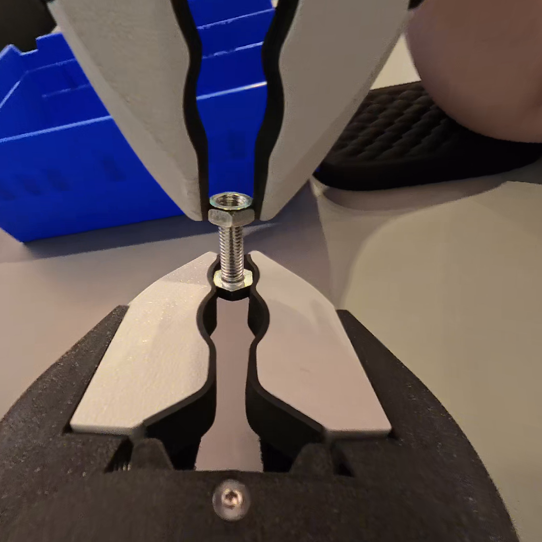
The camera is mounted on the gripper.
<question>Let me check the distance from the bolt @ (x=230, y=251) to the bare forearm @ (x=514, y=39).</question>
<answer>0.227 meters.</answer>
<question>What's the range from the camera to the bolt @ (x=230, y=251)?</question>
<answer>0.102 meters.</answer>
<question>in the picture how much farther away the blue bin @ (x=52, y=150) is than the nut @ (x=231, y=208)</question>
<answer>0.111 meters.</answer>
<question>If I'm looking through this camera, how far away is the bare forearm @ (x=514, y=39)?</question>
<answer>0.208 meters.</answer>
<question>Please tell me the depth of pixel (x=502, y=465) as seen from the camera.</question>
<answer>0.159 meters.</answer>
